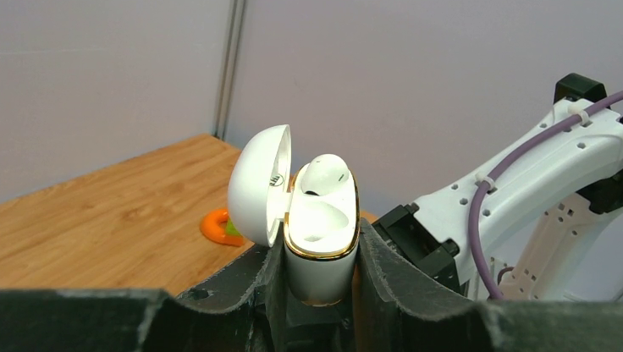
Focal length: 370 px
the surface at [300, 131] or the open charging case at [322, 228] nearer to camera
Answer:
the open charging case at [322, 228]
how far away is the surface at [228, 109] from the camera in this shot
Answer:
100.7 centimeters
Depth of the surface at [421, 208] from the viewer?
Answer:
28.9 centimeters
